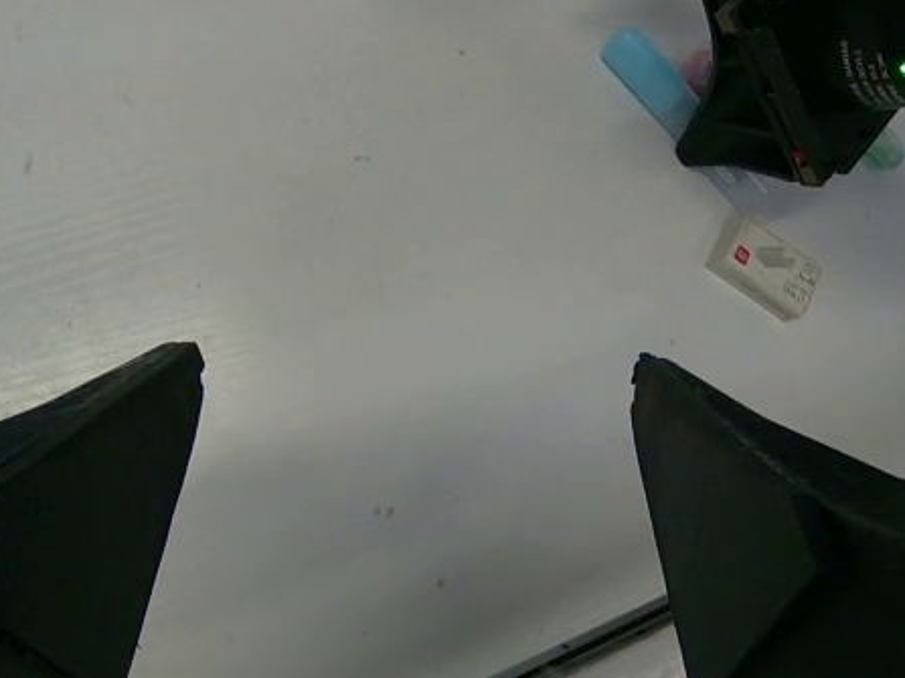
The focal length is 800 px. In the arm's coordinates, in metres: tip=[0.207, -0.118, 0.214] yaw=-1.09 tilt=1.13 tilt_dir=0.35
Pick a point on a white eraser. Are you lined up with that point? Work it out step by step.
White eraser: at (756, 262)
Going straight down, the gripper lands at: (305, 419)
Offset right in the picture ~ 0.220 m
Offset up in the picture ~ 0.082 m
Picture right, in the arm's axes = (cos(yaw), sin(yaw)) = (cos(-1.09), sin(-1.09)) = (0.462, -0.887)
Picture up, in the arm's axes = (-sin(yaw), cos(yaw)) = (0.887, 0.462)
Move = offset right * picture right + offset up * picture up = 0.220 * (0.462, -0.887) + 0.082 * (0.887, 0.462) = (0.174, -0.157) m
Goal = tip + move = (0.207, -0.118) + (0.174, -0.157) = (0.381, -0.275) m
Distance to move = sqrt(0.174**2 + (-0.157)**2) = 0.234 m
Lined up (within 0.02 m)? 0.234 >= 0.02, so no
